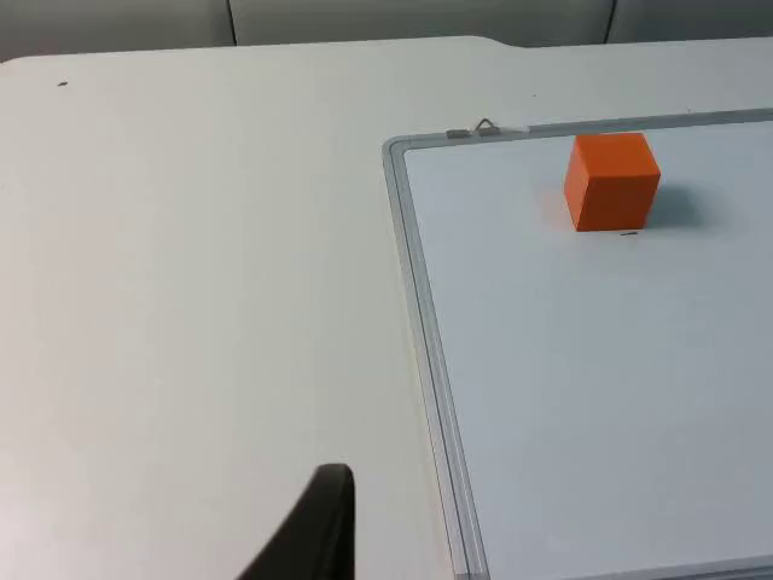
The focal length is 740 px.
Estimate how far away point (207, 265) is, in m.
0.54
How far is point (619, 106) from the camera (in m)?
0.67
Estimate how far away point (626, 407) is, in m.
0.45
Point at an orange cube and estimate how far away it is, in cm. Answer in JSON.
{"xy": [612, 175], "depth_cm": 50.6}
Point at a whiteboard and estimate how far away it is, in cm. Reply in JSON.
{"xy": [608, 355], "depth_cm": 47.4}
